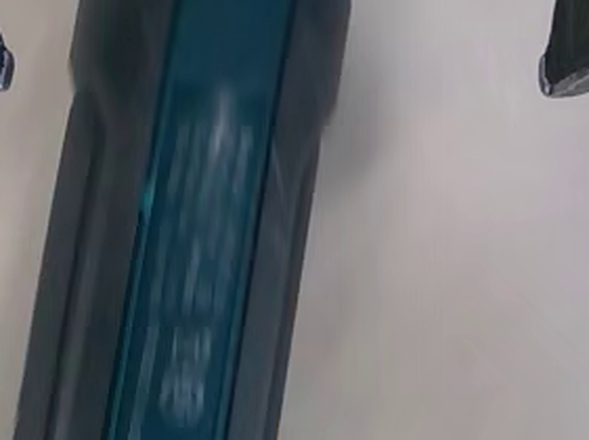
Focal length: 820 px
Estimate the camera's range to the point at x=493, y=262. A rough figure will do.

14cm, roughly.

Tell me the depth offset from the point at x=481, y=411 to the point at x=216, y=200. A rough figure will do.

I'd say -4cm.

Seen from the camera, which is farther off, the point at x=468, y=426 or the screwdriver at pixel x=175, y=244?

The point at x=468, y=426 is farther.

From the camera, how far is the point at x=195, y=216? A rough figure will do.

Roughly 10cm from the viewpoint.

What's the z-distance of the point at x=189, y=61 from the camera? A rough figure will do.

10cm from the camera.

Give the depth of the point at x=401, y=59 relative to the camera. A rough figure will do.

Depth: 14cm.

